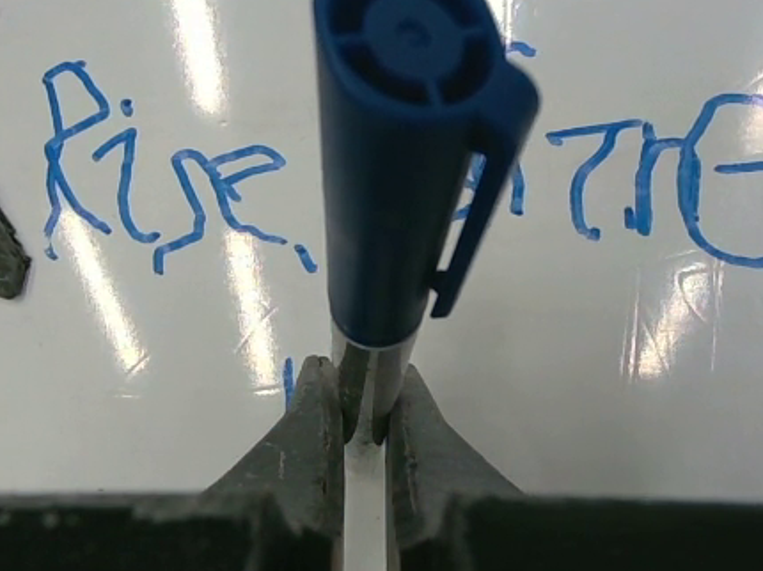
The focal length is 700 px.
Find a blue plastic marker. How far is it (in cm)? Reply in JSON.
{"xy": [421, 91], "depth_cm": 4.9}
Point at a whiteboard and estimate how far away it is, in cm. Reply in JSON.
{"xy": [698, 316], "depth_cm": 17.2}
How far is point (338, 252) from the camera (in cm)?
7.0
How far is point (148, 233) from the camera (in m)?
0.196
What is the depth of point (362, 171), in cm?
5.5
